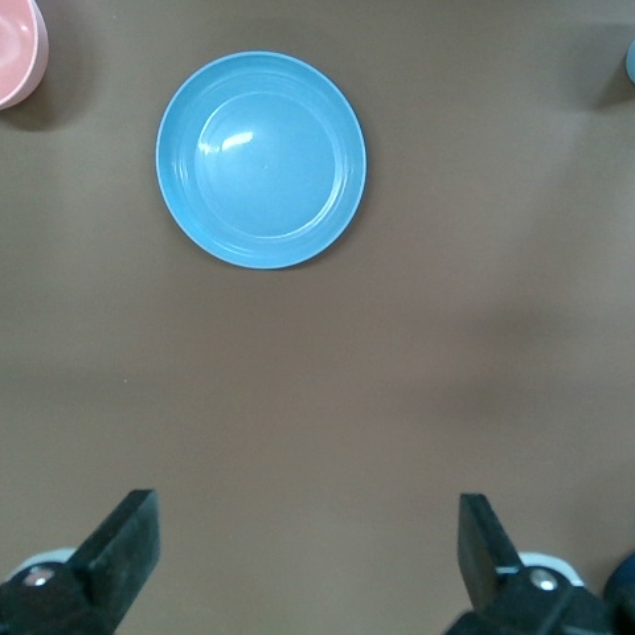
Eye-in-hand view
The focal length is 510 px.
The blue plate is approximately 19.9 centimeters in width.
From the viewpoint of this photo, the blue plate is 50.2 centimeters away.
